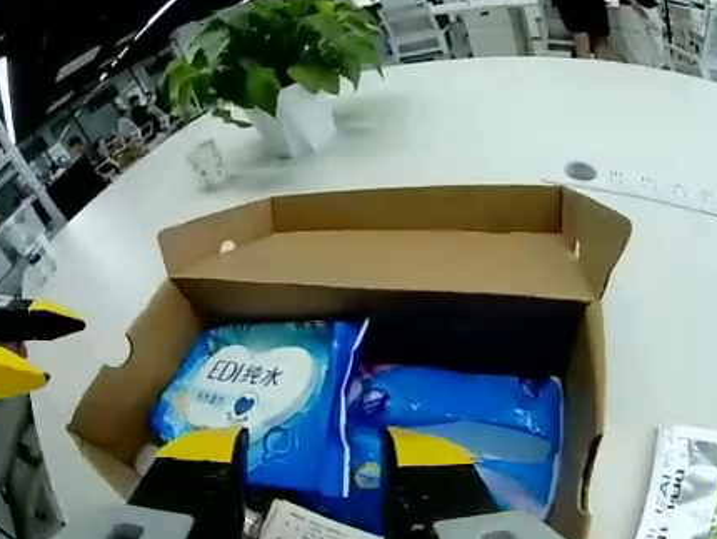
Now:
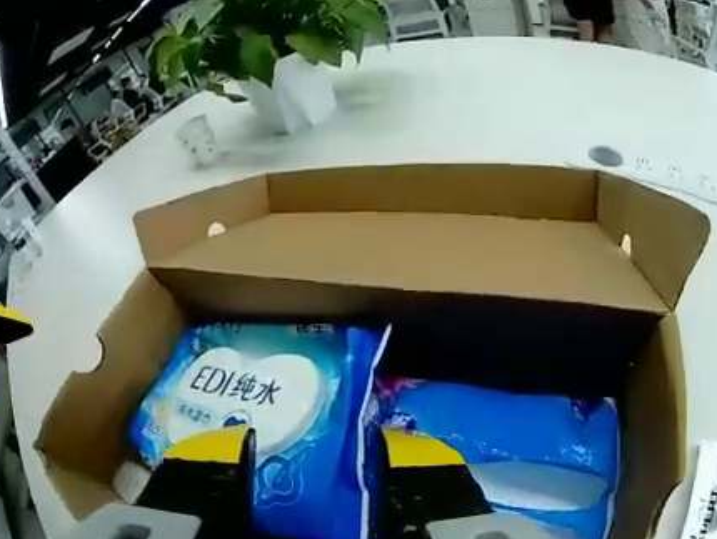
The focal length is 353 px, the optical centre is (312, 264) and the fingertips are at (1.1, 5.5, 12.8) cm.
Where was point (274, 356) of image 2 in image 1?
[276, 349]
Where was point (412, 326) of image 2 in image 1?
[387, 319]
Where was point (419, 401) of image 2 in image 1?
[393, 381]
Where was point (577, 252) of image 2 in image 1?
[538, 258]
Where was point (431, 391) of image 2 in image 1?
[403, 373]
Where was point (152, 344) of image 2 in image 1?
[173, 344]
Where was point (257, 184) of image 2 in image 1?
[263, 206]
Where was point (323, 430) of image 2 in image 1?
[315, 404]
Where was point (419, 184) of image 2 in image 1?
[404, 205]
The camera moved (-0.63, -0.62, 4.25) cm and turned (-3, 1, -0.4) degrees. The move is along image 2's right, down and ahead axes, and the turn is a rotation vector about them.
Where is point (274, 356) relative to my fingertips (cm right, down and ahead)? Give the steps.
Same point in image 1: (276, 349)
Lens distortion: small
Without the rotation = (276, 349) rotated by (3, -1, 0.4) degrees = (270, 330)
Disparity in y = 330 − 356 = -26 px
Pixels from centre = 330 − 264 = 66 px
Depth = (focal length × move down − pixels from centre × move ahead) / disparity = (353 × (-0.62) − 66 × 4.25) / (-26) = (-218.86 − 280.5) / (-26) = -499.36 / (-26) = 19.2 cm
Right of the camera = (x − centre x) × depth / focal length = (274 − 312) × 19.2 / 353 = -2.1 cm
Down from the camera = (y − centre y) × depth / focal length = (356 − 264) × 19.2 / 353 = 5.0 cm
Offset = (right, down, depth) − fingertips = (-2.1, 5.0, 19.2) − (1.1, 5.5, 12.8) = (-3.2, -0.5, 6.4) cm
Is that point where the fingertips would close? no
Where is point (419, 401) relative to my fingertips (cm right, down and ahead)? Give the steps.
Same point in image 1: (393, 381)
Lens distortion: too large to triangulate
Depth by eye ≈ 13.8 cm
Right of the camera ≈ 4.6 cm
Down from the camera ≈ 5.8 cm
Offset = (right, down, depth) − fingertips = (4.6, 5.8, 13.8) − (1.1, 5.5, 12.8) = (3.5, 0.3, 1.0) cm
Is that point where the fingertips would close? maybe
